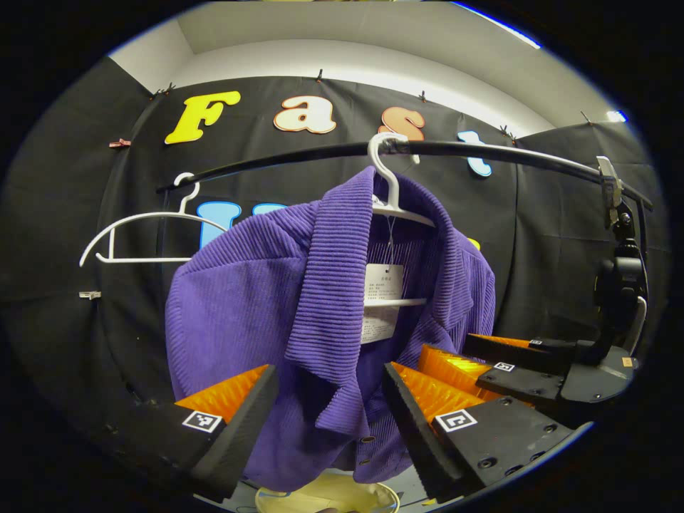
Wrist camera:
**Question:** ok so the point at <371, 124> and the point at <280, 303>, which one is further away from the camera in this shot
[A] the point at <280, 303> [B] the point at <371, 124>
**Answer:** B

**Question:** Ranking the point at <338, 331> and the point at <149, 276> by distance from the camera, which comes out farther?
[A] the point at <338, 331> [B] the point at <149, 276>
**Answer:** B

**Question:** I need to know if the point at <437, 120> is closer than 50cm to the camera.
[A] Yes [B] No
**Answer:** B

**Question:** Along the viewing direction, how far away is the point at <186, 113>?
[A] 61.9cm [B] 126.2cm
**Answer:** A

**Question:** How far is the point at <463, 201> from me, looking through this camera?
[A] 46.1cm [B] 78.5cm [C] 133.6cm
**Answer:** B

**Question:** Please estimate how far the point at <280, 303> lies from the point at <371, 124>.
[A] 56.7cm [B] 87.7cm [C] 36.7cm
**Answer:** B

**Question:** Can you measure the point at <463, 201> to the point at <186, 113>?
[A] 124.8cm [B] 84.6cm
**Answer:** A

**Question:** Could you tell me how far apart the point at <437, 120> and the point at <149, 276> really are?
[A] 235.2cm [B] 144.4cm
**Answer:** B

